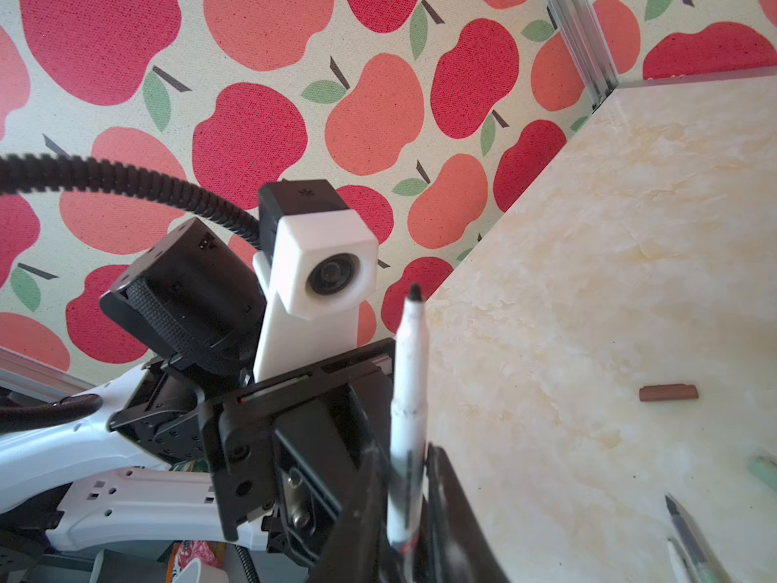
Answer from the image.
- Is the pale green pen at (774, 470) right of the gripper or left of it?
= right
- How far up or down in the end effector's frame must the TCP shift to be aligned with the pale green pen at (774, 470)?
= 127 millimeters down
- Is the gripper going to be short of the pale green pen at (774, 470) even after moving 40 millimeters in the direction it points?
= yes
